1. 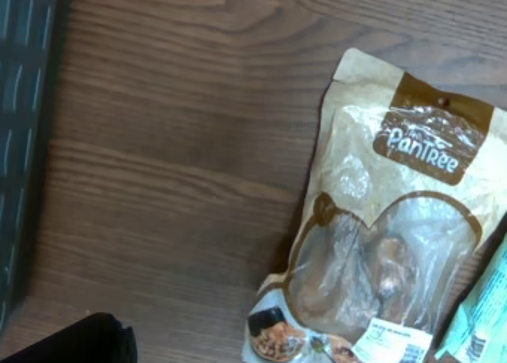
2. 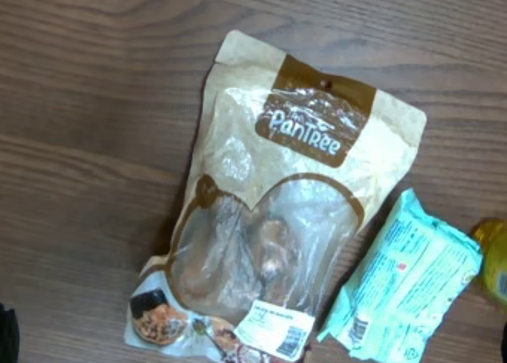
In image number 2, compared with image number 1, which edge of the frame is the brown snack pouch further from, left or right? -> right
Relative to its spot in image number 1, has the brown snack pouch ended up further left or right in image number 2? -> left
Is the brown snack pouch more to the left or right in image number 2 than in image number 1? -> left
